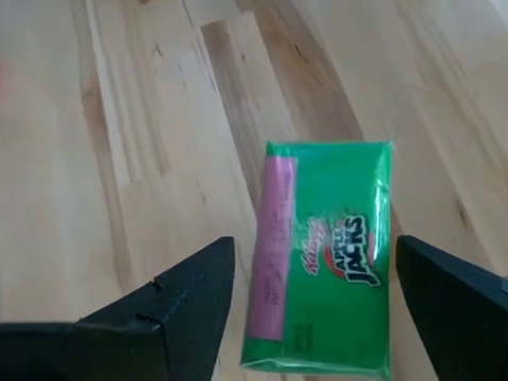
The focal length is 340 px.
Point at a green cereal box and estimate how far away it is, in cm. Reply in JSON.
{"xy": [320, 258], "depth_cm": 10.0}
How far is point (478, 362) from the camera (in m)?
0.07
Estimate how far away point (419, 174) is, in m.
0.23
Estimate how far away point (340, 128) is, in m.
0.24
